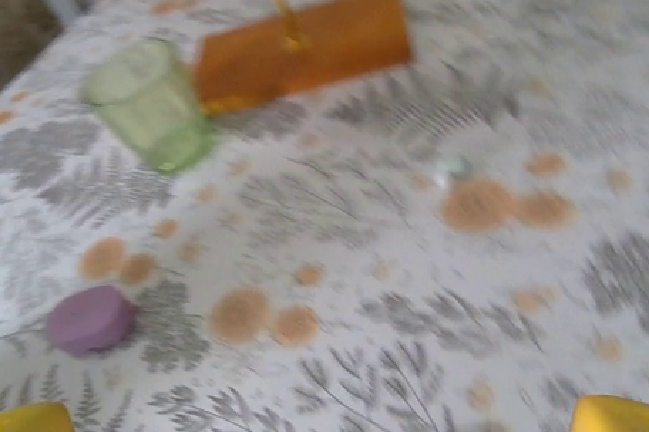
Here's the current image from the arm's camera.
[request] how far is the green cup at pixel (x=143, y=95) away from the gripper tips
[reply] about 36.9 cm
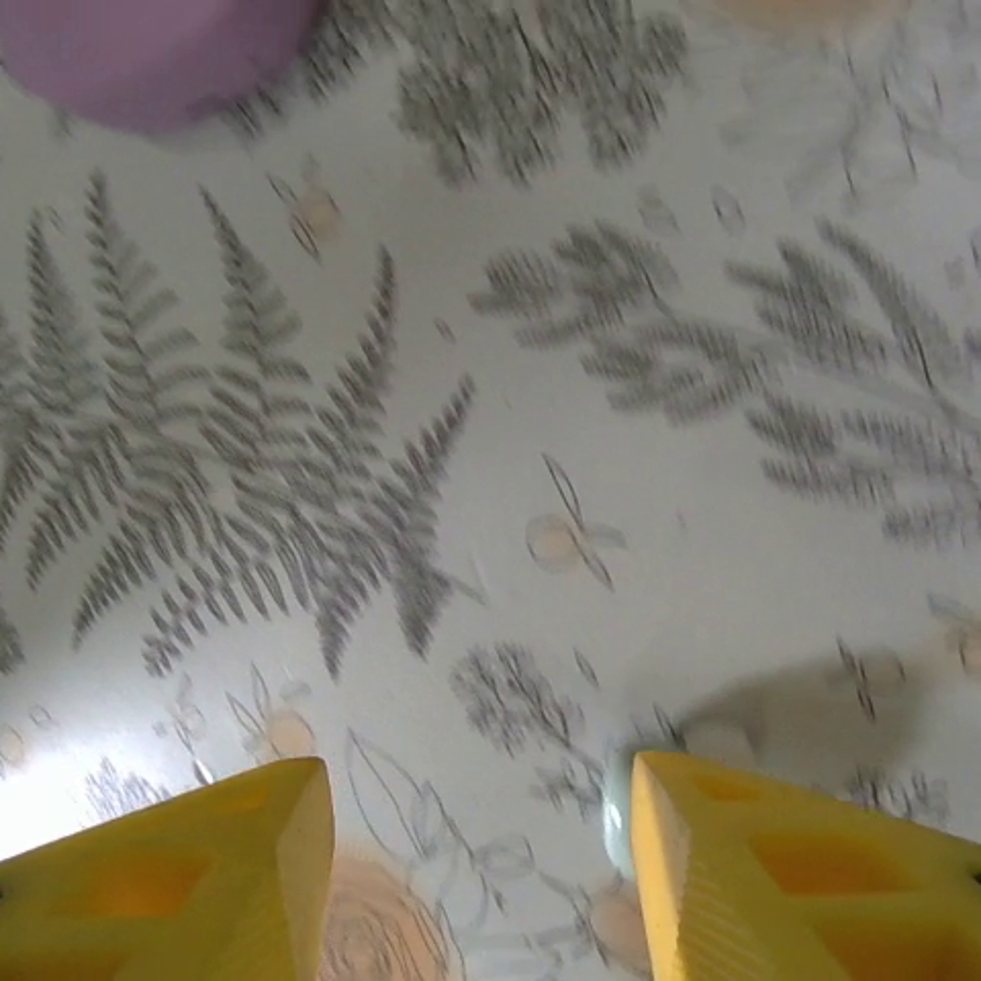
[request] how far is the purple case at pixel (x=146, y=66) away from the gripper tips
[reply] about 12.4 cm
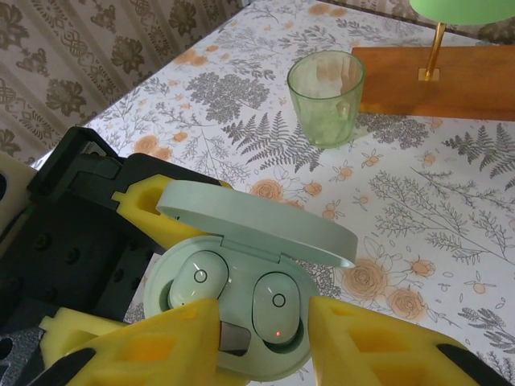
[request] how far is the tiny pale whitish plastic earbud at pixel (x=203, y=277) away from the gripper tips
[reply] about 2.1 cm
